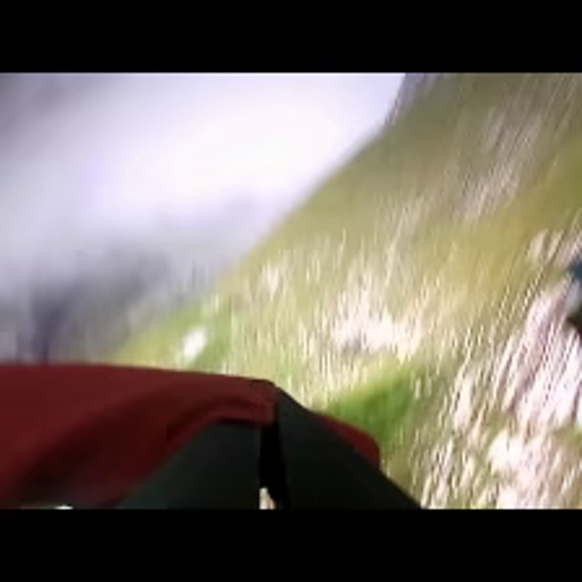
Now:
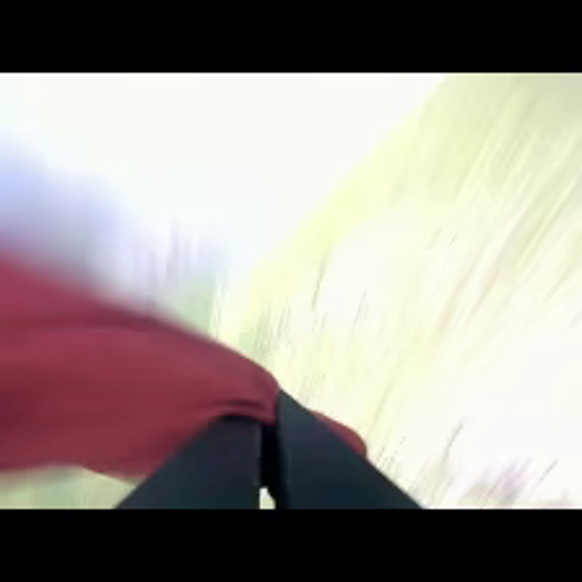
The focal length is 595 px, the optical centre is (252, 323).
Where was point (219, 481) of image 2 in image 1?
on the gripper
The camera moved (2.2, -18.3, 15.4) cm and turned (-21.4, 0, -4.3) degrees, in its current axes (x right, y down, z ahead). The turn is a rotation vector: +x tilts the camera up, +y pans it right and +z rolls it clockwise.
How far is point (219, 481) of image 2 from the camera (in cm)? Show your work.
Match in image 1: it moves with the camera, so can't triangulate
Depth ≈ 10.6 cm
